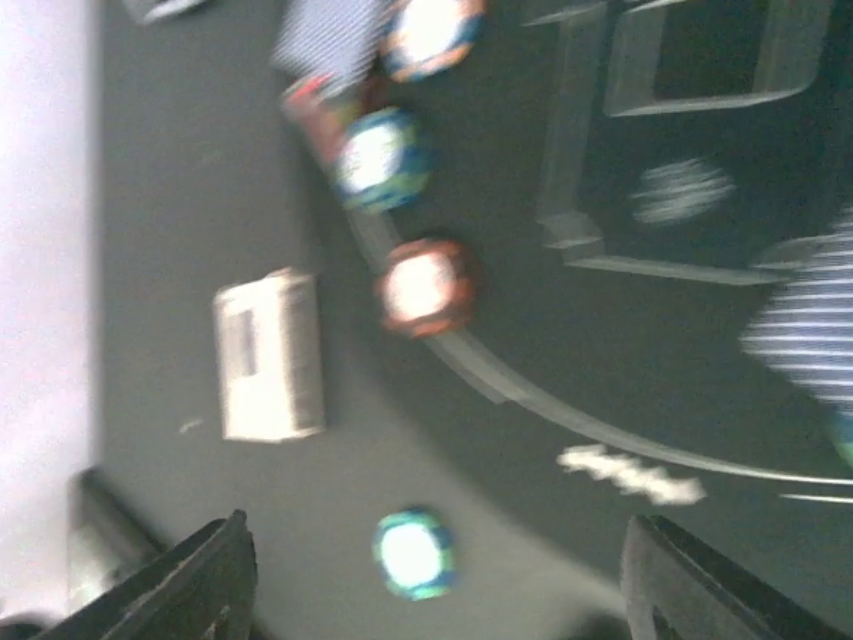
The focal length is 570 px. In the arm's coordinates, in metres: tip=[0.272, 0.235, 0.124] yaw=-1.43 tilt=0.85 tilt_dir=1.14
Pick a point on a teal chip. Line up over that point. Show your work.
Teal chip: pixel (414, 555)
Going straight down, the gripper lands at: (687, 445)
Offset right in the image ≈ -0.119 m
Offset up in the image ≈ -0.067 m
Image right, in the arm's axes = (cos(yaw), sin(yaw)) = (cos(-1.43), sin(-1.43)) = (0.140, -0.990)
Image up, in the arm's axes = (-sin(yaw), cos(yaw)) = (0.990, 0.140)
Move = offset right * image right + offset up * image up = -0.119 * (0.140, -0.990) + (-0.067) * (0.990, 0.140) = (-0.083, 0.108) m
Goal = tip + move = (0.272, 0.235) + (-0.083, 0.108) = (0.189, 0.343) m
Distance to move = sqrt((-0.083)^2 + 0.108^2) = 0.136 m
Lined up to begin with (within 0.02 m)? 0.136 >= 0.02, so no
